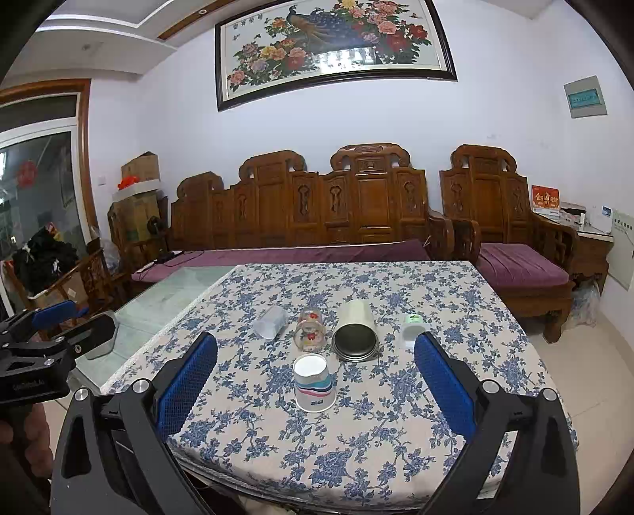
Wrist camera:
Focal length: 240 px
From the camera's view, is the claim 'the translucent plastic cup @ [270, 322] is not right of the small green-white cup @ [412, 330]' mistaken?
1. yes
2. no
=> 2
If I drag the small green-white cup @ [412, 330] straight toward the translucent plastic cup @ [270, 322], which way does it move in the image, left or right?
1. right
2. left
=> 2
